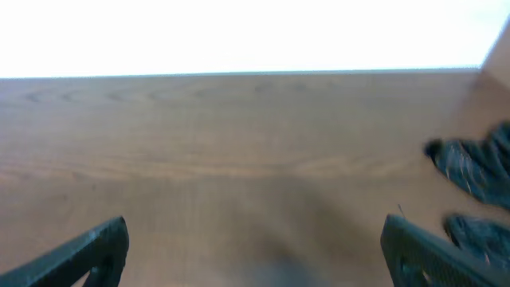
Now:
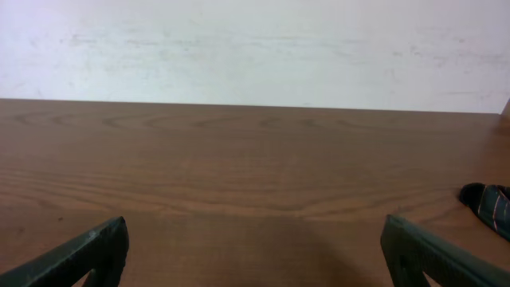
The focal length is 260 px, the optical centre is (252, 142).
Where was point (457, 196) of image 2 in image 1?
[423, 150]
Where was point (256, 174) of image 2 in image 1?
[253, 140]
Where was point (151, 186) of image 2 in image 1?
[164, 155]
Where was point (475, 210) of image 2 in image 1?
[434, 160]
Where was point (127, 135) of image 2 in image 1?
[134, 109]
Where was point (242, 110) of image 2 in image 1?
[238, 77]
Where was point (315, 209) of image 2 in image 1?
[303, 167]
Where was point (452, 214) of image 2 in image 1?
[417, 165]
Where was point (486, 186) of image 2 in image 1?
[446, 141]
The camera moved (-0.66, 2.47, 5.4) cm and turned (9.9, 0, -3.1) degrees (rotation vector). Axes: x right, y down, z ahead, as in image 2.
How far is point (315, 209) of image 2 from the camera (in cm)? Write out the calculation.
Same point in image 1: (303, 167)
Lens distortion: small
Without the rotation = (303, 167) rotated by (-9.9, 0, 3.1) degrees = (302, 216)
Disparity in x = 302 - 315 = -13 px
Pixels from centre = 302 - 252 = 50 px
Depth = (focal length · move right - pixels from centre · move ahead) / disparity = (260 · (-0.66) - 50 · 5.4) / (-13) = (-171.6 - 270) / (-13) = -441.6 / (-13) = 34.0 cm
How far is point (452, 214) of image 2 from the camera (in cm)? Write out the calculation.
Same point in image 1: (417, 165)
Lens distortion: small
Without the rotation = (417, 165) rotated by (-9.9, 0, 3.1) degrees = (420, 221)
Disparity in x = 420 - 452 = -32 px
Pixels from centre = 420 - 252 = 168 px
Depth = (focal length · move right - pixels from centre · move ahead) / disparity = (260 · (-0.66) - 168 · 5.4) / (-32) = (-171.6 - 907.2) / (-32) = -1078.8 / (-32) = 33.7 cm
